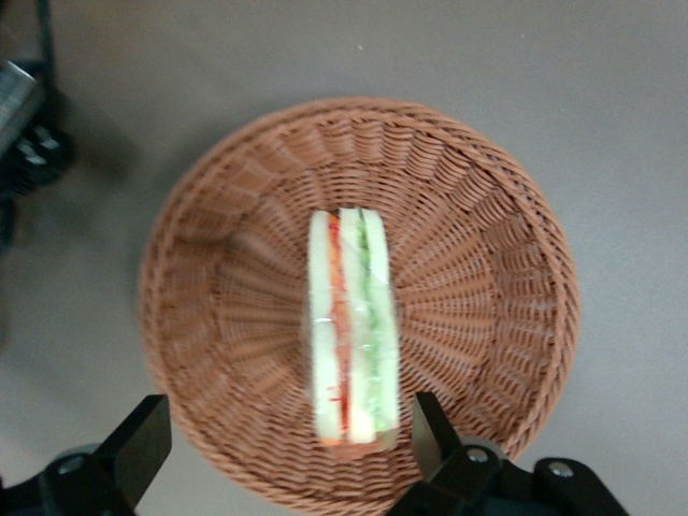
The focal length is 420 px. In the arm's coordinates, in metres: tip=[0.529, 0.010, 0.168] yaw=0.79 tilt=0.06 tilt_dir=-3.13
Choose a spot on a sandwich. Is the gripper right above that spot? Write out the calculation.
Sandwich: at (350, 328)
Where the gripper would land: (329, 343)
Offset right in the image: about 0.011 m
Offset up in the image: about 0.006 m
Image right, in the arm's axes = (cos(yaw), sin(yaw)) = (cos(0.79), sin(0.79)) = (0.704, 0.710)
Image up, in the arm's axes = (-sin(yaw), cos(yaw)) = (-0.710, 0.704)
Move = offset right * image right + offset up * image up = 0.011 * (0.704, 0.710) + 0.006 * (-0.710, 0.704) = (0.003, 0.012) m
Goal = tip + move = (0.529, 0.010) + (0.003, 0.012) = (0.532, 0.022) m
Length of the move = sqrt(0.003^2 + 0.012^2) = 0.012 m
Lined up (within 0.02 m)? 0.012 < 0.02, so yes
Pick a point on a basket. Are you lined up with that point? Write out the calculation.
Basket: at (484, 246)
Where the gripper would land: (329, 343)
Offset right in the image: about 0.107 m
Offset up in the image: about 0.045 m
Image right, in the arm's axes = (cos(yaw), sin(yaw)) = (cos(0.79), sin(0.79)) = (0.704, 0.710)
Image up, in the arm's axes = (-sin(yaw), cos(yaw)) = (-0.710, 0.704)
Move = offset right * image right + offset up * image up = 0.107 * (0.704, 0.710) + 0.045 * (-0.710, 0.704) = (0.043, 0.108) m
Goal = tip + move = (0.529, 0.010) + (0.043, 0.108) = (0.572, 0.118) m
Length of the move = sqrt(0.043^2 + 0.108^2) = 0.116 m
Lined up (within 0.02 m)? 0.116 >= 0.02, so no
